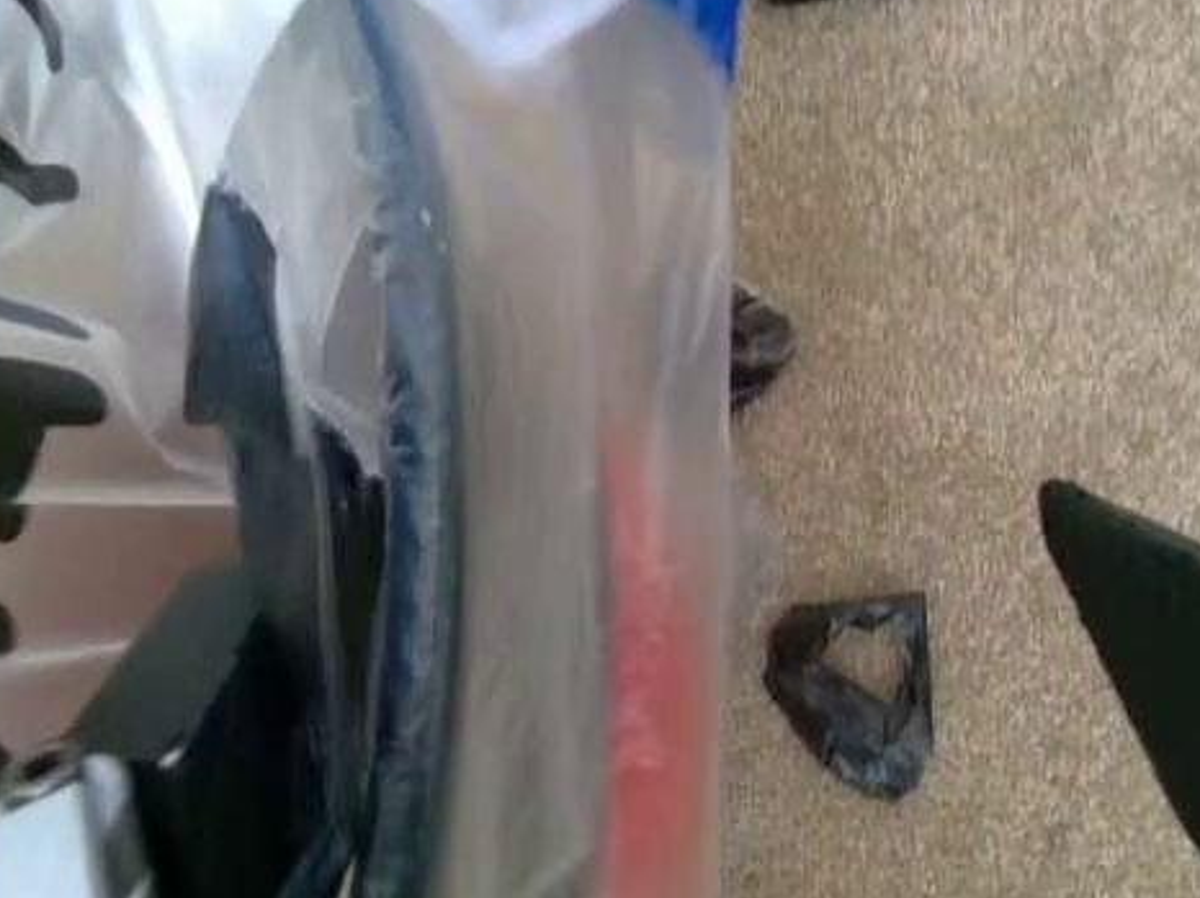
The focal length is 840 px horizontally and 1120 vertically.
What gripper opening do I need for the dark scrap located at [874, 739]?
0.057 m
